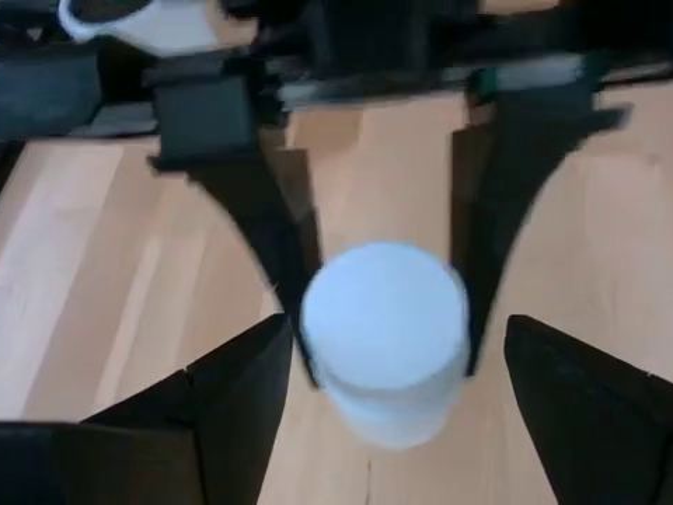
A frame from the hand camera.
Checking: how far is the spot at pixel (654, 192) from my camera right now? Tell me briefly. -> Roughly 25.8 centimetres.
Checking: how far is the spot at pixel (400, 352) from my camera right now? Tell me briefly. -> I'd estimate 9.3 centimetres.
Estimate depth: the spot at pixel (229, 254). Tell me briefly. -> Approximately 29.6 centimetres.
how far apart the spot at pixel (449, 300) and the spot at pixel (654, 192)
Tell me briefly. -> They're about 23.2 centimetres apart.
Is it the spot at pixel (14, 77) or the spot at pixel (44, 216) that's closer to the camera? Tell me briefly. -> That's the spot at pixel (14, 77).
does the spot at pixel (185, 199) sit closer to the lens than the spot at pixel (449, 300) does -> No.
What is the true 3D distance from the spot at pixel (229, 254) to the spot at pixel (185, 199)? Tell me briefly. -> That's roughly 6.0 centimetres.
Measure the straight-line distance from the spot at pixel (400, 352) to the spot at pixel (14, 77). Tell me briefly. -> Estimated: 10.4 centimetres.
